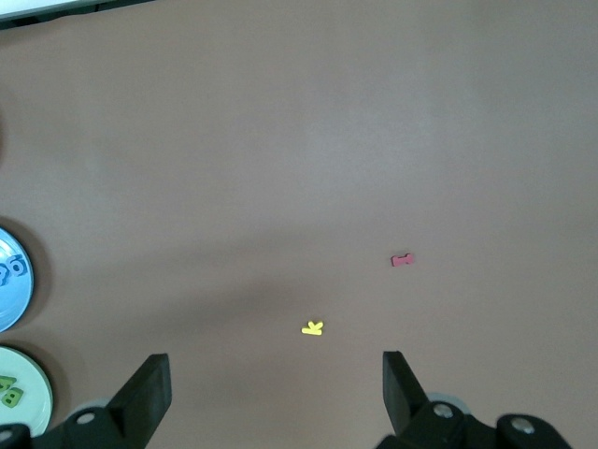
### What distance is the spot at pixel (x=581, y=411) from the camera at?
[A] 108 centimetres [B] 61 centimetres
[B] 61 centimetres

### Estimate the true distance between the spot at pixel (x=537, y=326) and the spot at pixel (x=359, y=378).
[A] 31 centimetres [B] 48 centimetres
[A] 31 centimetres

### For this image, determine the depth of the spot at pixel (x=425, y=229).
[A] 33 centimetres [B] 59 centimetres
[B] 59 centimetres

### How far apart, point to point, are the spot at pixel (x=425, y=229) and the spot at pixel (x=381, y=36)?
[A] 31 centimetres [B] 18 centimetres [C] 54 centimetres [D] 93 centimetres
[A] 31 centimetres

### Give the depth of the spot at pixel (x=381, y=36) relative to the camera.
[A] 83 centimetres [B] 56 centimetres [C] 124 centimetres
[B] 56 centimetres

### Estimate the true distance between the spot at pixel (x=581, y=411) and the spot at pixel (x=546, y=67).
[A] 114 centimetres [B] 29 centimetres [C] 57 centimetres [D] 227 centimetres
[C] 57 centimetres

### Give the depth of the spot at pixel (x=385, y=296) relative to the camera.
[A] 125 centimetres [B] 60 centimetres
[B] 60 centimetres

